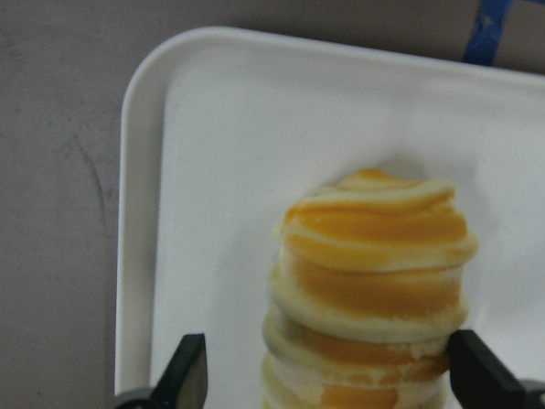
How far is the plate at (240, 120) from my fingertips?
The gap is 8.8 centimeters.

